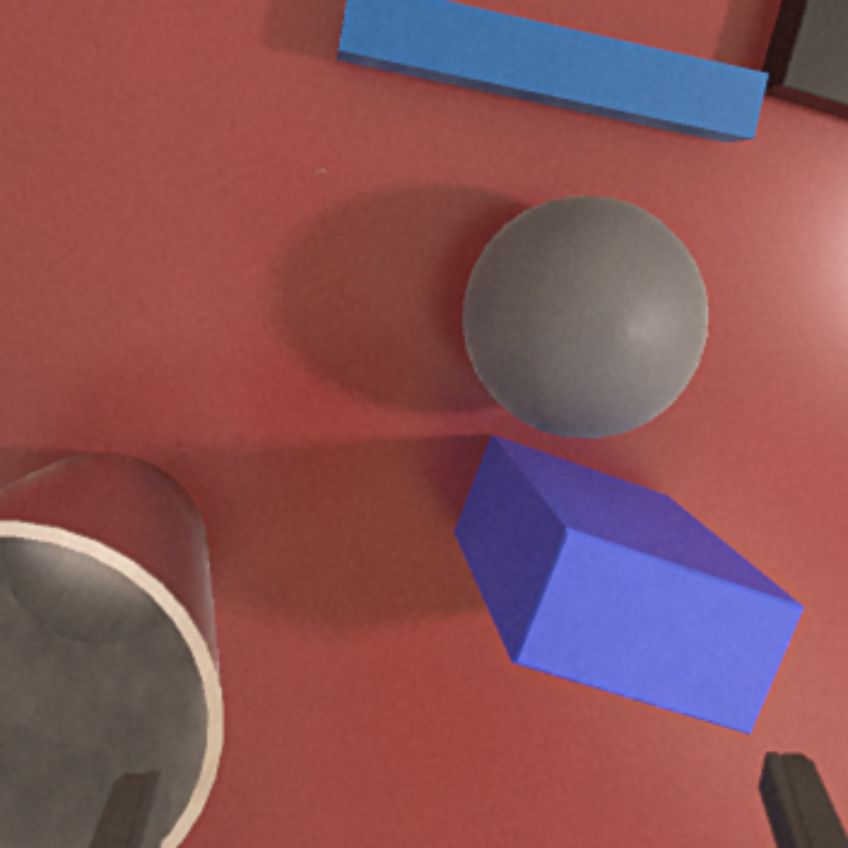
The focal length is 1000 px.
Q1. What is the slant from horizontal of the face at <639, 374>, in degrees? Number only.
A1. 23

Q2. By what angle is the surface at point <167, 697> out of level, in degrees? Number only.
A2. 83

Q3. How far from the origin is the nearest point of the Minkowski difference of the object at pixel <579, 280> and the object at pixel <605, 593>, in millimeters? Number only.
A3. 11

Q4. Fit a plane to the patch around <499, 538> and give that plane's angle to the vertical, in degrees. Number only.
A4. 0

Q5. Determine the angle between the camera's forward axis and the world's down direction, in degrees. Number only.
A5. 14

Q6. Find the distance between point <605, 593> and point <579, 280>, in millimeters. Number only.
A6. 74

